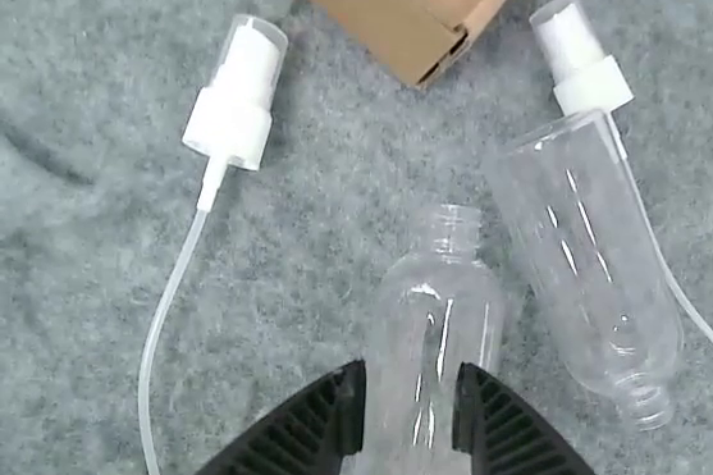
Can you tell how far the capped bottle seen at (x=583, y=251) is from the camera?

Roughly 21.7 centimetres.

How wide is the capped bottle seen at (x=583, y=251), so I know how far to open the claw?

I'd put it at 5.2 centimetres.

